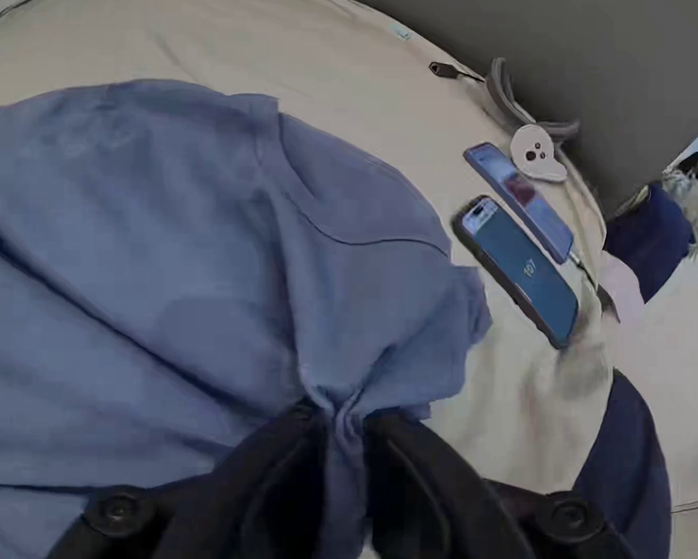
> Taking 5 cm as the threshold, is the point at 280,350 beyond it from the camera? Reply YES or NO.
YES
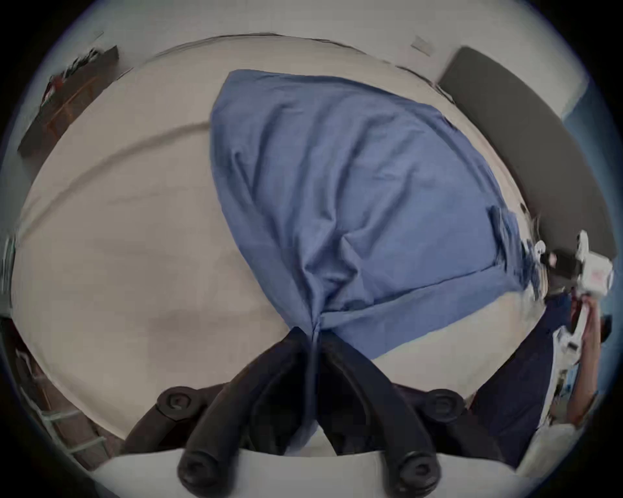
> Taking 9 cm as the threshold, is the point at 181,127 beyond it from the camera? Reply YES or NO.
YES
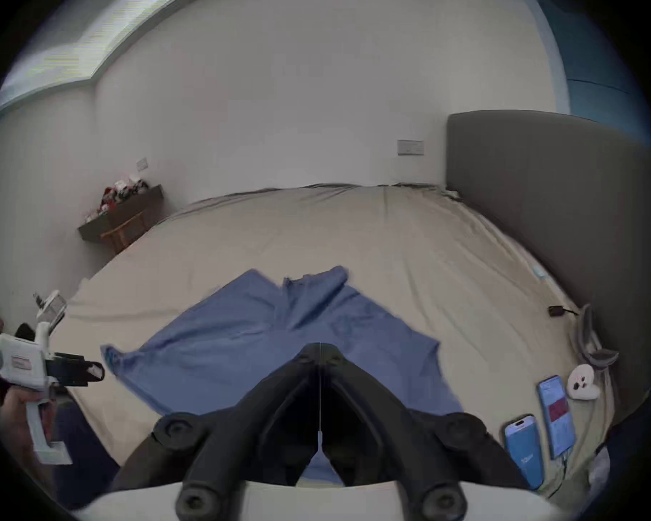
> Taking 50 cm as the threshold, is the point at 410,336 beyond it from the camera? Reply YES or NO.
NO
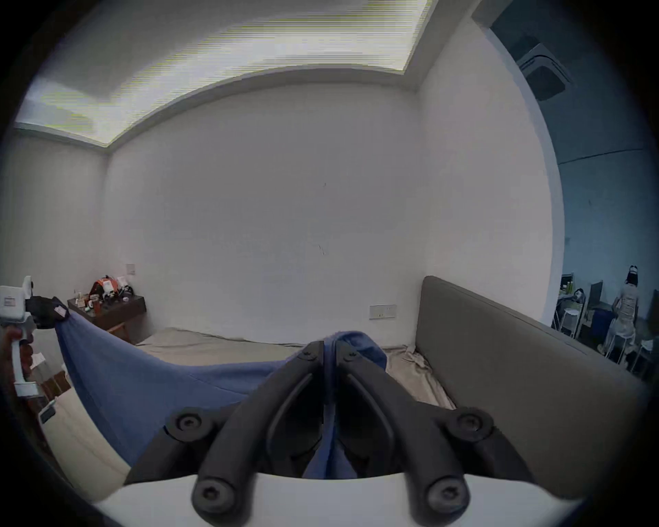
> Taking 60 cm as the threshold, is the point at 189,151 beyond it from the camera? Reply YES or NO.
YES
